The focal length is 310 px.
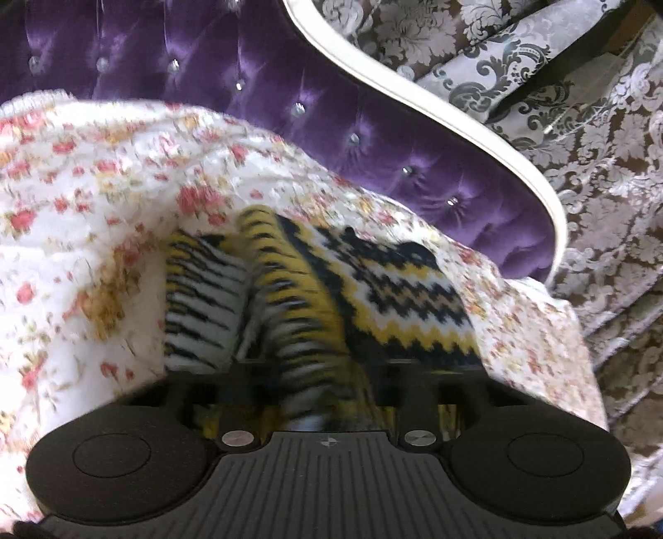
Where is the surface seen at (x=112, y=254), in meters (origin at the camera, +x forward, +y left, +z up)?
(0.144, 0.122, 0.013)

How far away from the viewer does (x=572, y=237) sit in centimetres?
55.6

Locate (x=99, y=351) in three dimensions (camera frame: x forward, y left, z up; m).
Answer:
(0.120, 0.114, -0.038)

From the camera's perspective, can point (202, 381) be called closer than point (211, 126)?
Yes

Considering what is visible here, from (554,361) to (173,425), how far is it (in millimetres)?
607

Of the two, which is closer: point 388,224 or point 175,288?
point 175,288

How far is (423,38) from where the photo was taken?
33.9cm

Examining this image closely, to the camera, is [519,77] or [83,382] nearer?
[83,382]

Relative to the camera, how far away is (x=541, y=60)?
29.3 centimetres

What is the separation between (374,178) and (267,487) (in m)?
0.446

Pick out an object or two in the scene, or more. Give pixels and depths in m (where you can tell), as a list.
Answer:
- purple tufted sofa (257, 79): 0.345 m
- grey damask curtain (589, 137)
- floral-print sheet (83, 199): 0.170 m

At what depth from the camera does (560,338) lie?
21.02 inches

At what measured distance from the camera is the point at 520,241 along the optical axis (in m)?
0.516

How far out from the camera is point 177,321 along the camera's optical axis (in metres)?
0.149

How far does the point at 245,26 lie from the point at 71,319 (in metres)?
0.390

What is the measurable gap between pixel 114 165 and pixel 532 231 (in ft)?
2.137

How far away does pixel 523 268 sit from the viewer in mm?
554

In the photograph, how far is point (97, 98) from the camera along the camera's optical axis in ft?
0.908
